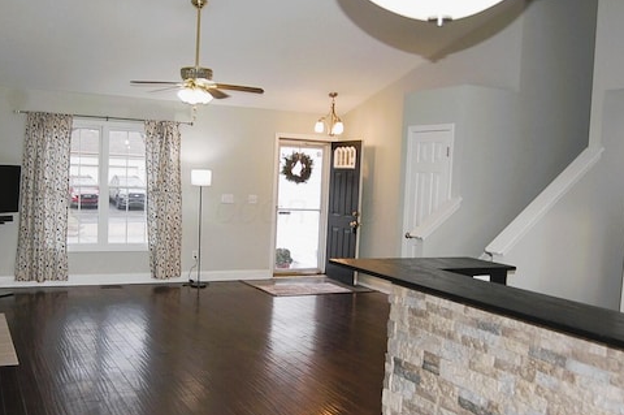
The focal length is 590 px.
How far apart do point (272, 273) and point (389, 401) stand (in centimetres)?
567

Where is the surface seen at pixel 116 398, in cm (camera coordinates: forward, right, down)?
(399, -133, 130)

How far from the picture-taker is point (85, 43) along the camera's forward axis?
20.5 feet

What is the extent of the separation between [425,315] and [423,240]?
265 cm

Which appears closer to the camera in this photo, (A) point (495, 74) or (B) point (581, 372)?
(B) point (581, 372)

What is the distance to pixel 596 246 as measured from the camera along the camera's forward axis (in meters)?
5.43

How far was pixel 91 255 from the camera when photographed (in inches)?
309

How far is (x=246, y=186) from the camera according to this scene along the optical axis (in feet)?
28.9

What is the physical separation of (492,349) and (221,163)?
6300 millimetres

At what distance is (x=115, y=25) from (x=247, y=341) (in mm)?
3391

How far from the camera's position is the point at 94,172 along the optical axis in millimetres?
7823

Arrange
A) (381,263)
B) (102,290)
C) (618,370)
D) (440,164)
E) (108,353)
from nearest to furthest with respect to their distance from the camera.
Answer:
(618,370) → (381,263) → (108,353) → (440,164) → (102,290)

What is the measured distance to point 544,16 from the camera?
6431 mm

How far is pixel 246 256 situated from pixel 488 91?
14.2ft

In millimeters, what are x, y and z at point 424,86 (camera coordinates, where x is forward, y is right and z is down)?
(7474, 1410, -1517)

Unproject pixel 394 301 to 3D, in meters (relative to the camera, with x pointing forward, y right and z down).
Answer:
(3.44, 0.48, 0.54)

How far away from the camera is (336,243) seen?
906 cm

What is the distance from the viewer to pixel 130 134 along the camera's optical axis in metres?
8.03

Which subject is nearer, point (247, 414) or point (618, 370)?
point (618, 370)

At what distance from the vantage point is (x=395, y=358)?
11.2 feet

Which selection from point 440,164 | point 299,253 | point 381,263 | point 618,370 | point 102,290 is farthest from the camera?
point 299,253

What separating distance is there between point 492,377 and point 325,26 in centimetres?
446

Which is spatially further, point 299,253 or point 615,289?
point 299,253
